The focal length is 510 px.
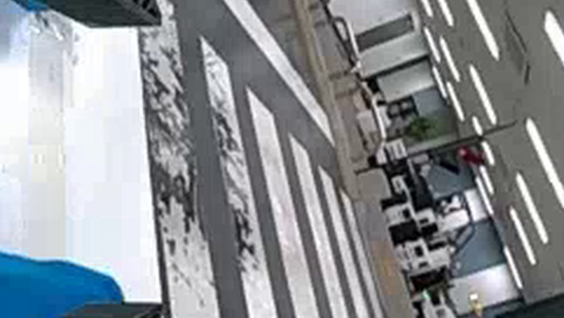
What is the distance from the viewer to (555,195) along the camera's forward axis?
244.51 inches

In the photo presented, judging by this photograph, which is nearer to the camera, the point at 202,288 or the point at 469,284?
the point at 202,288

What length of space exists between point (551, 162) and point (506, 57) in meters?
1.513

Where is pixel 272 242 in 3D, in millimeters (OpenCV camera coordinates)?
(-53, 557, 3437)

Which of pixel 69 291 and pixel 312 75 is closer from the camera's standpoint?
pixel 69 291

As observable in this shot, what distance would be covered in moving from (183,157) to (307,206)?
218.7 centimetres

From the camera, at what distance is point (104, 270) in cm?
57.4

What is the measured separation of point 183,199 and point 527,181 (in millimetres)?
6537

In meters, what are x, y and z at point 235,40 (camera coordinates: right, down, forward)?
(-0.374, -0.980, 4.294)

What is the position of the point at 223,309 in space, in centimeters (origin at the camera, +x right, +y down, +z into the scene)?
(-27.2, 72.2, 247.3)

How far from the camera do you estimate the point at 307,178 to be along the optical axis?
16.554 ft

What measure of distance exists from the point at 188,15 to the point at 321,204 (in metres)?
2.526

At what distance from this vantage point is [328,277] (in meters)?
4.517

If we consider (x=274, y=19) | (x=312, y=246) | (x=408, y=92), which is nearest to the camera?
(x=312, y=246)

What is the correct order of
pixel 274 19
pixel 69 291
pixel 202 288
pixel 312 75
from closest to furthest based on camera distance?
pixel 69 291, pixel 202 288, pixel 274 19, pixel 312 75

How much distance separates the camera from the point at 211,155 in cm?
300.1

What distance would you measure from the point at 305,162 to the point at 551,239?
14.926 ft

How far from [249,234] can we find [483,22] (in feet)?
17.784

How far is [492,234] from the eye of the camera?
10.757 metres

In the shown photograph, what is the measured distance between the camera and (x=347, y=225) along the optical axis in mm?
6174

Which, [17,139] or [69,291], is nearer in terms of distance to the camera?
[69,291]

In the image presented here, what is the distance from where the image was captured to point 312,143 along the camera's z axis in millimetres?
5895

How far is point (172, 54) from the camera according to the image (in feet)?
9.756
